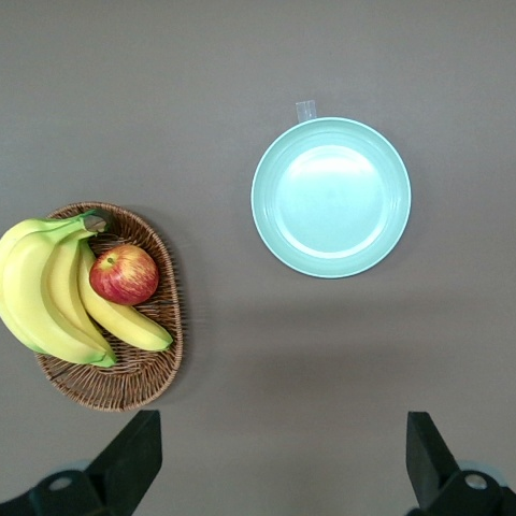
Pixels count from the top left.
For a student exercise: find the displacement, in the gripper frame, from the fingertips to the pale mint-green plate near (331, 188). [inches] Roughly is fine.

right by 1; up by 5; forward by 15

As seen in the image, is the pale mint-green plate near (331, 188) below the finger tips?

no

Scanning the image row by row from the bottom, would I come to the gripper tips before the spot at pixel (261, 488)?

no

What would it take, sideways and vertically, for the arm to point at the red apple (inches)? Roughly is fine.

left by 8; up by 1

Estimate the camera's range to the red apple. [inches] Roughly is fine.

19

